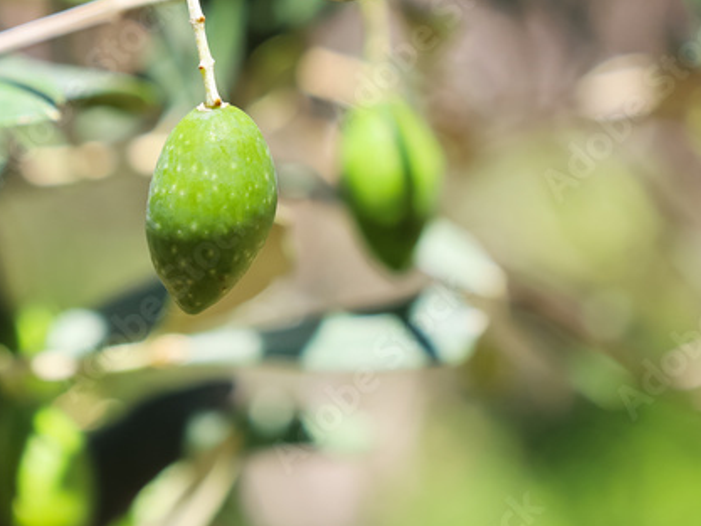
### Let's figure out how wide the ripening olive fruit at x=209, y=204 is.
About 12 millimeters

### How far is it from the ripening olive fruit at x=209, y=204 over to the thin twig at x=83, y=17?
About 55 millimeters

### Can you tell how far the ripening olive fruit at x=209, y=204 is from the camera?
About 139 millimeters

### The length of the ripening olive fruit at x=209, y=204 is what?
About 20 millimeters

